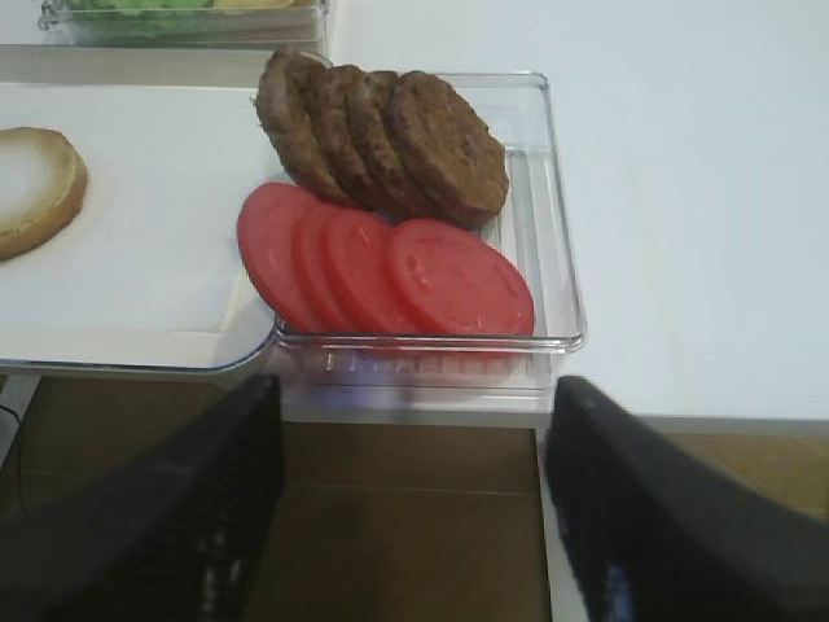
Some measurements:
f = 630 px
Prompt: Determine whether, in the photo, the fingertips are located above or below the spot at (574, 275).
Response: In the photo, the fingertips are below the spot at (574, 275).

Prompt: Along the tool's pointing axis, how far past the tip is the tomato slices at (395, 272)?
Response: 17 centimeters forward.

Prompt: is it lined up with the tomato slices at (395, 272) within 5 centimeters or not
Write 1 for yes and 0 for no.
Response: 1

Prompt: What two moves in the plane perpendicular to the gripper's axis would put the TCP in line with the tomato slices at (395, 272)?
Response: 1 centimeter left, then 3 centimeters down.

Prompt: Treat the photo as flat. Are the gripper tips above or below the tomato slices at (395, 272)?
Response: In the photo, the gripper tips are below the tomato slices at (395, 272).

